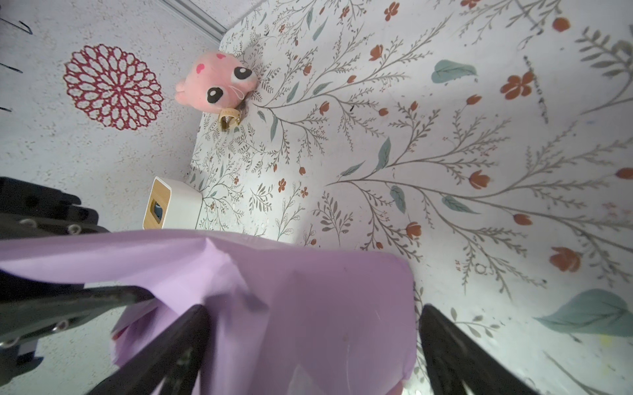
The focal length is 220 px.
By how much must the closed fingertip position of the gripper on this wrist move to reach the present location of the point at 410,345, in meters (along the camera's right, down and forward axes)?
(0.064, 0.045, 0.051)

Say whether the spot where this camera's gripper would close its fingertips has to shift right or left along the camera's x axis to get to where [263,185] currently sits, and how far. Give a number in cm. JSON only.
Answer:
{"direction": "left", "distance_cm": 7.3}

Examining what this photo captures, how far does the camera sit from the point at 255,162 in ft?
1.147

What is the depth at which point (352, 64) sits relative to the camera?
244 millimetres

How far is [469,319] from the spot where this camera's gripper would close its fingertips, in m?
0.110

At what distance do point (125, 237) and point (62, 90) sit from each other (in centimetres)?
62.2

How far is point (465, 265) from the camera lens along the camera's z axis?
0.474 ft

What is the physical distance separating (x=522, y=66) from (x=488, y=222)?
0.097m

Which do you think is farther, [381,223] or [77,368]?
[77,368]

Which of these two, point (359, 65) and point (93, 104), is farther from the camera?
point (93, 104)

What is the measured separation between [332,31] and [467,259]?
0.278m

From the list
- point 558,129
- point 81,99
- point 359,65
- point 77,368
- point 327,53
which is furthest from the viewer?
point 77,368

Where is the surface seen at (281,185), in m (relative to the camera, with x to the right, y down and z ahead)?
(-0.044, -0.008, 0.293)

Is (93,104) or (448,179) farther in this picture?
(93,104)

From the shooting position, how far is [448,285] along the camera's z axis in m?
0.149

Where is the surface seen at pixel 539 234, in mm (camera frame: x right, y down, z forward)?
(127, 23, 124)

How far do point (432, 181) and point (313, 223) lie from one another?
4.86 inches

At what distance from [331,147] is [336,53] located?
0.114 m

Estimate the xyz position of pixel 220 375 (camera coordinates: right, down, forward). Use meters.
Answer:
(-0.031, 0.057, 0.073)

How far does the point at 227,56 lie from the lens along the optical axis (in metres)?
0.376

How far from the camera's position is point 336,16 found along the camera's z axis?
0.909ft

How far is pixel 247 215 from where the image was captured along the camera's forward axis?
33.6 cm

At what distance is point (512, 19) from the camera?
0.496 feet

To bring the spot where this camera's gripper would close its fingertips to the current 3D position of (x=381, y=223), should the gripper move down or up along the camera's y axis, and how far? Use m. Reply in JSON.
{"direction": "up", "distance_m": 0.025}

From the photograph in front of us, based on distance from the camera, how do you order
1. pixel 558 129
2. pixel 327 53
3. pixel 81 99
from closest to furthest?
pixel 558 129, pixel 327 53, pixel 81 99

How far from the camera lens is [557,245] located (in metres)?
0.119

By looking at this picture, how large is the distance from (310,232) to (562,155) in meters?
0.197
